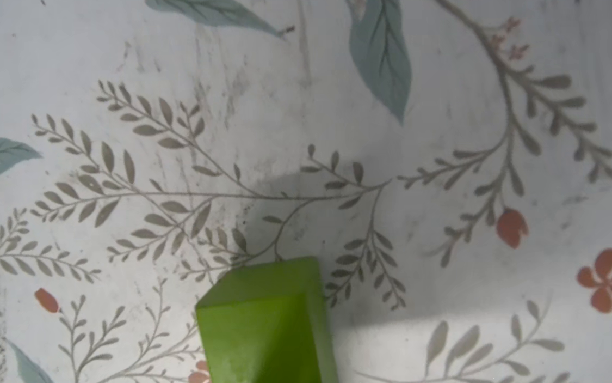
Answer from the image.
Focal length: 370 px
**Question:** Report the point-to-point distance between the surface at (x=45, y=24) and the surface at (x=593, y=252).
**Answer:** The straight-line distance between the surface at (x=45, y=24) and the surface at (x=593, y=252) is 17.4 centimeters.

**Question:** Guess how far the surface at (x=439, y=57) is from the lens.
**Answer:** The camera sees the surface at (x=439, y=57) at a depth of 10.4 centimeters.

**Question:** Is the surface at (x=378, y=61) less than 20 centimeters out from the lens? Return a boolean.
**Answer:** True

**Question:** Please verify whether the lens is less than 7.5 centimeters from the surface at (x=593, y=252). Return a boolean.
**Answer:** False

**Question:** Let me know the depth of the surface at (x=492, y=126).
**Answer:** Seen from the camera, the surface at (x=492, y=126) lies at a depth of 10.5 centimeters.

